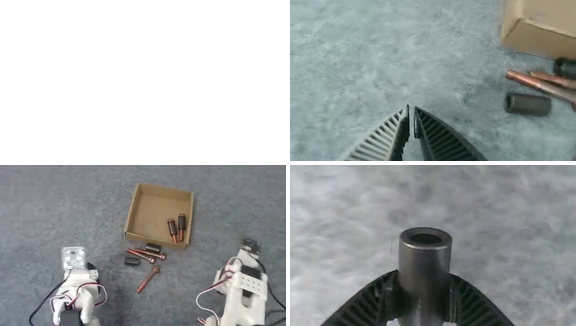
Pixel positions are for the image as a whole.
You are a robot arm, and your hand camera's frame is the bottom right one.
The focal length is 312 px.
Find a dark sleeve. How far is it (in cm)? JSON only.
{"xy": [424, 266], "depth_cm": 10.6}
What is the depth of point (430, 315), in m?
0.12
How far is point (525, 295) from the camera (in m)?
0.14
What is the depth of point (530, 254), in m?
0.14
